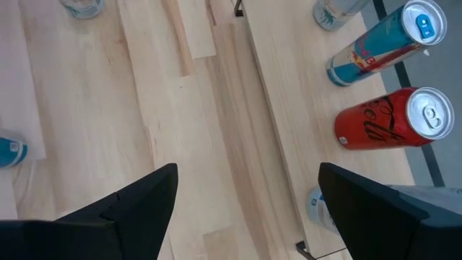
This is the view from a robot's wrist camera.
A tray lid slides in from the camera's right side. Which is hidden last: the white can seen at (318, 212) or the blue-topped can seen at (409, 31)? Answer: the white can
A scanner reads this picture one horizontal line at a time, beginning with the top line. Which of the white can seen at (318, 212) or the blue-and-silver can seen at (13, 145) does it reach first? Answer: the blue-and-silver can
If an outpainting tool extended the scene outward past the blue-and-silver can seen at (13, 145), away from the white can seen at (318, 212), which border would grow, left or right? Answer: left
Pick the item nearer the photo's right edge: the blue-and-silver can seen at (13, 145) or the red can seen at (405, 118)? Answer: the red can
